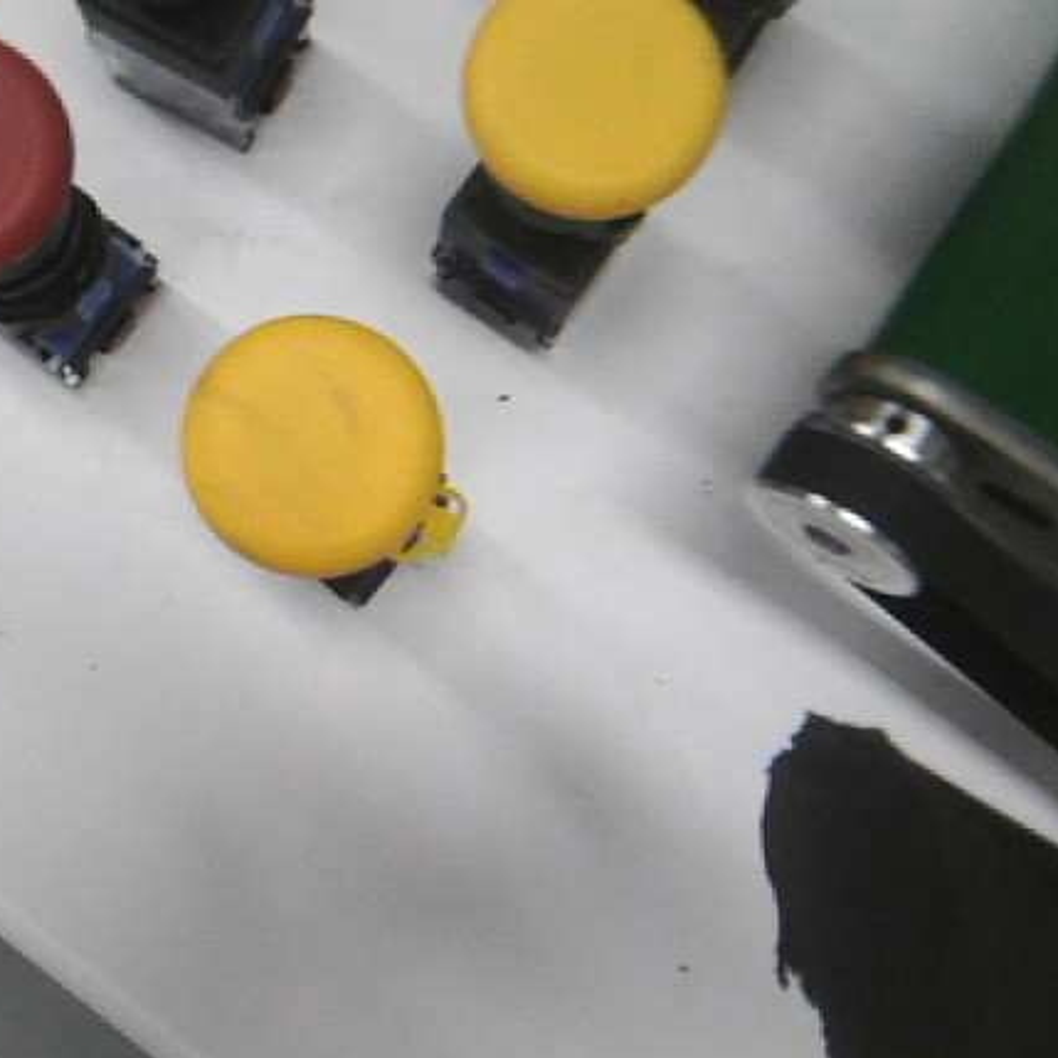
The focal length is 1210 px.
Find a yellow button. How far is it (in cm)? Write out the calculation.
Pixel: (595, 97)
Endpoints: (467, 110), (723, 110)
Span in pixels = 723 - 467 = 256 px
Actual span ~ 3.7 cm
Depth = focal length * actual span / span in pixels = 1210 * 3.7 / 256 = 17.5 cm
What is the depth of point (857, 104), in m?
0.249
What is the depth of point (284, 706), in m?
0.241
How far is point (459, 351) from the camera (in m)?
0.247
